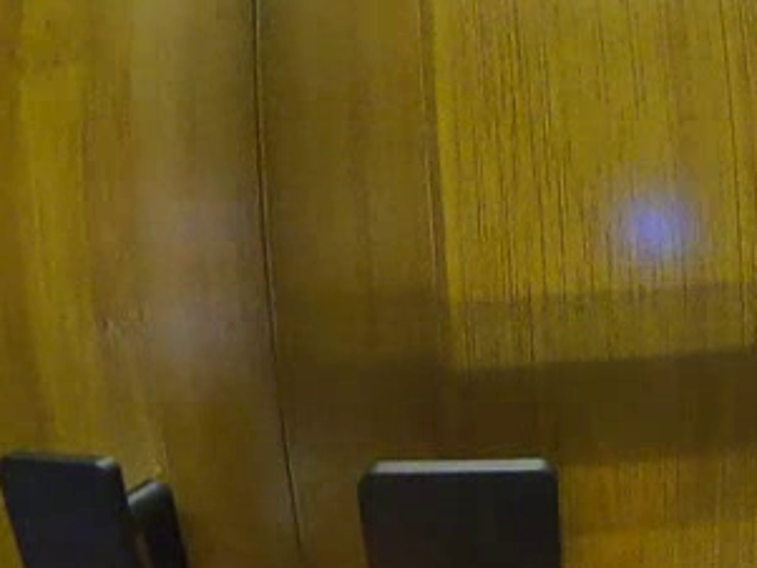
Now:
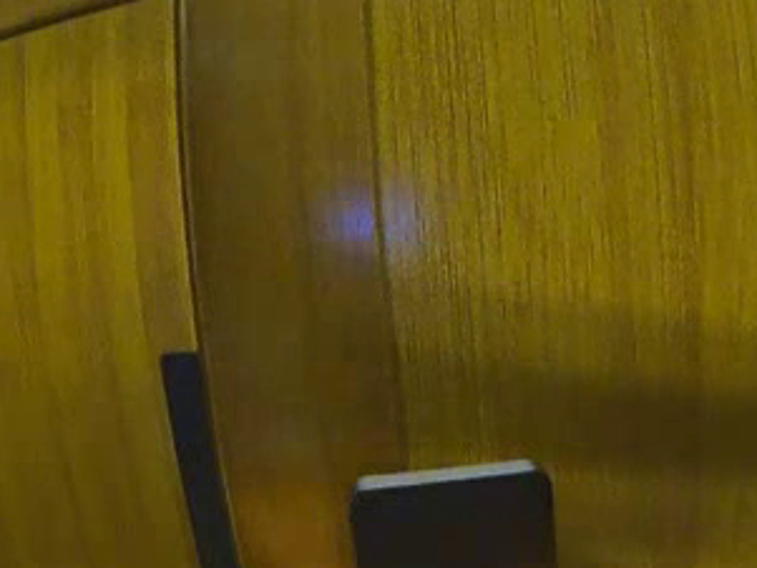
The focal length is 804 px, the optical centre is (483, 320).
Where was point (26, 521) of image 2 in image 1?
out of view
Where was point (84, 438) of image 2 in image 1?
out of view
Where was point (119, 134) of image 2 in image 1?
out of view
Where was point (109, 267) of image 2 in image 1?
out of view
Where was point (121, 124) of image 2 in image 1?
out of view
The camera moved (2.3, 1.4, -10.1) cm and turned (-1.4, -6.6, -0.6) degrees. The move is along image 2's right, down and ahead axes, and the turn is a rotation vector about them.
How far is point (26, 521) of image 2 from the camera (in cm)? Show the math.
Same point in image 1: out of view, so can't triangulate
Depth ≈ 34.4 cm
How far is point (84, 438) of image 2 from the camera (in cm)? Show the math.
Same point in image 1: out of view, so can't triangulate
Depth ≈ 32.0 cm
